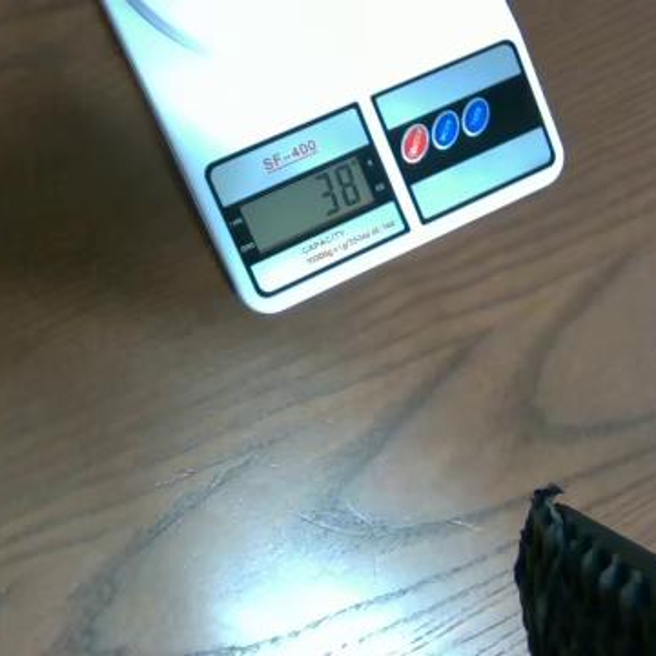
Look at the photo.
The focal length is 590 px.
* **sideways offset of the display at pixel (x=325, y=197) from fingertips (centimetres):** 3.1 to the right
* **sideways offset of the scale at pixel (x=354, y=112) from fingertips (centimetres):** 4.3 to the right
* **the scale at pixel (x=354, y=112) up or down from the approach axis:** up
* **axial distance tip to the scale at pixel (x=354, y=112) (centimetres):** 17.6
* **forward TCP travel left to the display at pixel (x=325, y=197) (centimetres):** 16.0
